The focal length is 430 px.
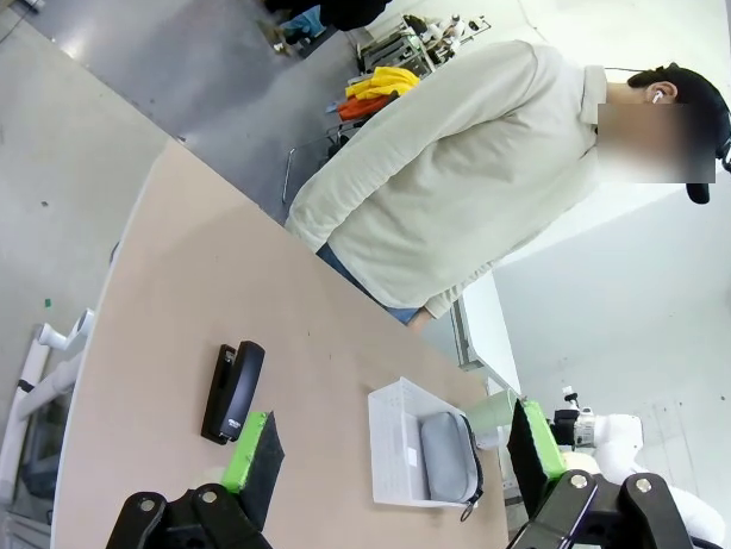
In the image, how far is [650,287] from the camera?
10.051 ft

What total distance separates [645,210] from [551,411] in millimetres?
2021

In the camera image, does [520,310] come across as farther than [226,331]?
Yes

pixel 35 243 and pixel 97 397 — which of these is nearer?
pixel 97 397

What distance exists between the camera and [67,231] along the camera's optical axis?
116.9cm

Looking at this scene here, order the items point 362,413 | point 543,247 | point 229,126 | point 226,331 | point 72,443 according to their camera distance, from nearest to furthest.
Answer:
point 72,443
point 226,331
point 362,413
point 229,126
point 543,247

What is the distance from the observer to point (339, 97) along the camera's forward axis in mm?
3961

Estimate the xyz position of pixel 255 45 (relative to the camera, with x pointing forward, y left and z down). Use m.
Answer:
(2.893, 0.833, -1.744)

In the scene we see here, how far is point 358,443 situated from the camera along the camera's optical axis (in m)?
0.663

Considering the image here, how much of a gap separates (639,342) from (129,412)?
159.89 inches

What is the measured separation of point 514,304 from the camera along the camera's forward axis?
356.7 cm

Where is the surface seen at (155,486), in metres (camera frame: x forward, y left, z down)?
(0.351, 0.207, 0.204)

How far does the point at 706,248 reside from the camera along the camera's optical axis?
2627 mm

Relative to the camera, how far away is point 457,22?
156.28 inches

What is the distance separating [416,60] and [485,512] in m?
4.153

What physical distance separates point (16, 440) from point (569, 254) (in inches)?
135.75

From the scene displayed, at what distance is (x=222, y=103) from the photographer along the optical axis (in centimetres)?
224.7

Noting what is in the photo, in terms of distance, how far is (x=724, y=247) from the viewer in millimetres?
2558

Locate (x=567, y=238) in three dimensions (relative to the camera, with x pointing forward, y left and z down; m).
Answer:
(3.083, -1.561, -0.293)

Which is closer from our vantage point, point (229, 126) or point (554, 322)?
point (229, 126)

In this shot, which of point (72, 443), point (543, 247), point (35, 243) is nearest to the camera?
point (72, 443)

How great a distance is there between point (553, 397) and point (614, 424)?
10.485 feet

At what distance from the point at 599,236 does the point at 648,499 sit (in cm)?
331.0
